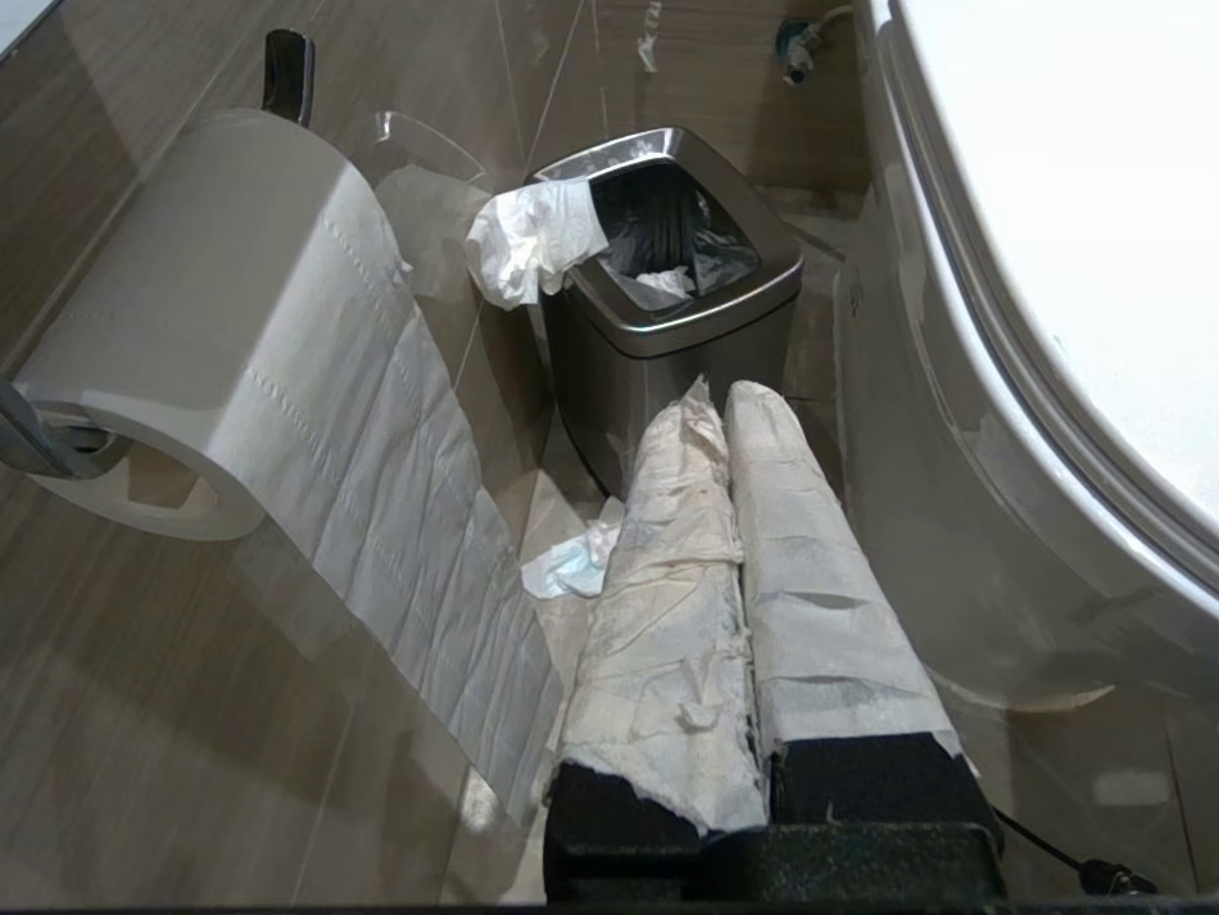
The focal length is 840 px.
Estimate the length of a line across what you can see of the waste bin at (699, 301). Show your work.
True size ≈ 22.8 cm
Edges: (546, 327), (799, 285)
Size in the image = √((799 - 546)² + (327 - 285)²) = 256 px
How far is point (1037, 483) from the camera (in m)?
0.416
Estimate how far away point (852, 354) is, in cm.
90.1
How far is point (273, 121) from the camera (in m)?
0.230
